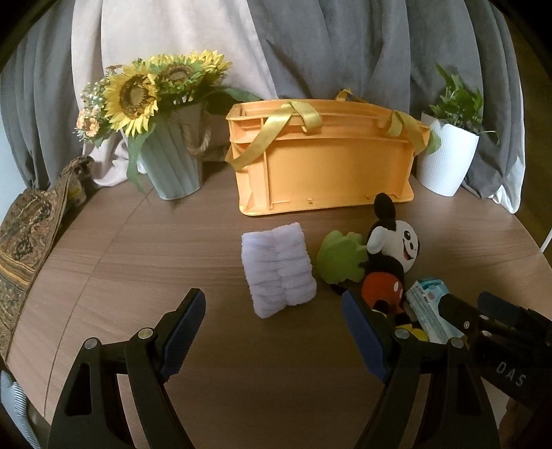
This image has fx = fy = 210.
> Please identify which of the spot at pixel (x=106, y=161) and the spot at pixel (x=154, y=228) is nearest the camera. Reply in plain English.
In the comparison between the spot at pixel (x=106, y=161) and the spot at pixel (x=154, y=228), the closer to the camera is the spot at pixel (x=154, y=228).
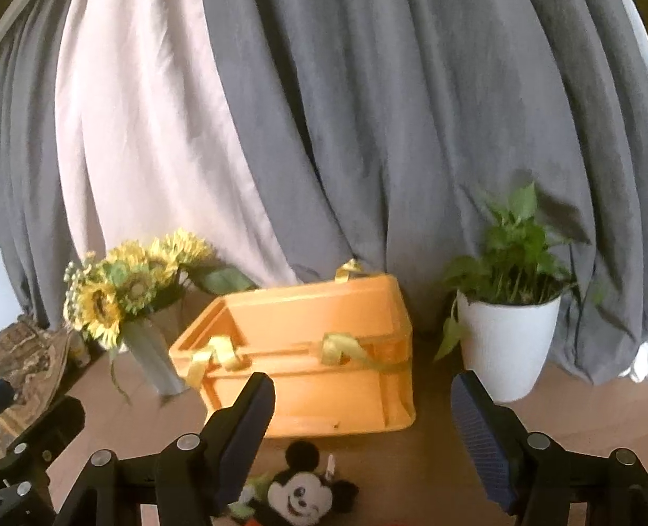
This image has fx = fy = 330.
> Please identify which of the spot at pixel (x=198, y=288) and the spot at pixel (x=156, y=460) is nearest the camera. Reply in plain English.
In the comparison between the spot at pixel (x=198, y=288) and the spot at pixel (x=156, y=460), the closer to the camera is the spot at pixel (x=156, y=460).
